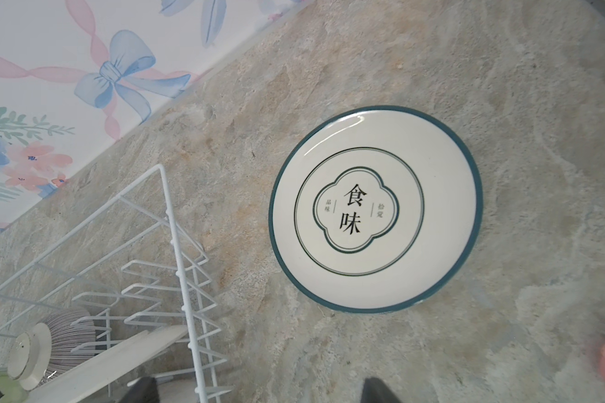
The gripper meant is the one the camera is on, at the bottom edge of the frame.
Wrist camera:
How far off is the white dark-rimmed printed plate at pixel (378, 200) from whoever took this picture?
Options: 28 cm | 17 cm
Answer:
28 cm
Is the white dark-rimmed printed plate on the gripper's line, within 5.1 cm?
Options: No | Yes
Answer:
No
